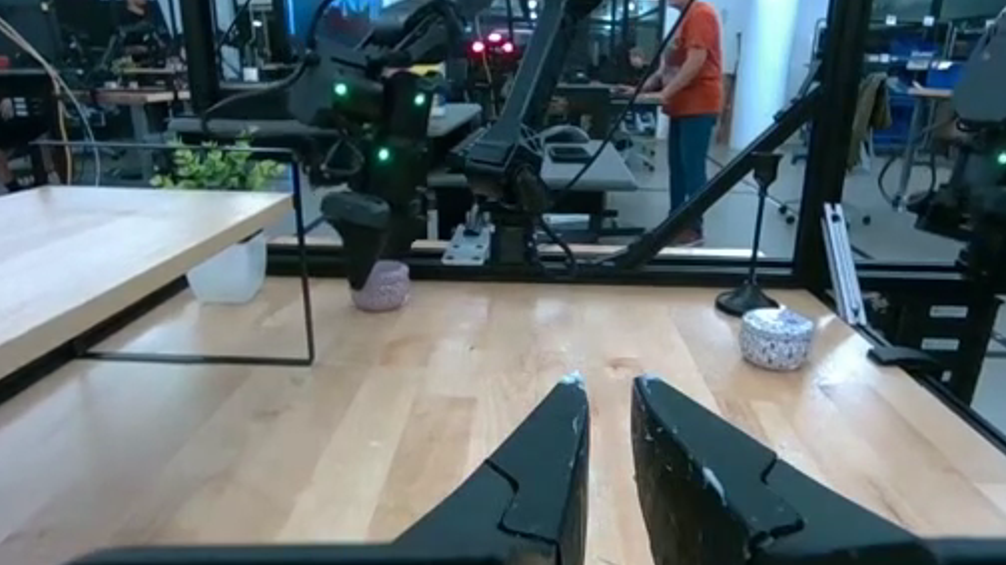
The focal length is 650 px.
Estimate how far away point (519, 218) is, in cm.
78.3
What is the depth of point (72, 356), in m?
0.549
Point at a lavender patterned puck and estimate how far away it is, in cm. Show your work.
Location: (775, 334)
Opposite edges: (741, 339), (811, 339)
Apparent span = 811 - 741 = 70 px
Actual span ≈ 5.8 cm
Depth = focal length × actual span / apparent span = 650 × 5.8 / 70 = 53.9 cm
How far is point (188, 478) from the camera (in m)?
0.396
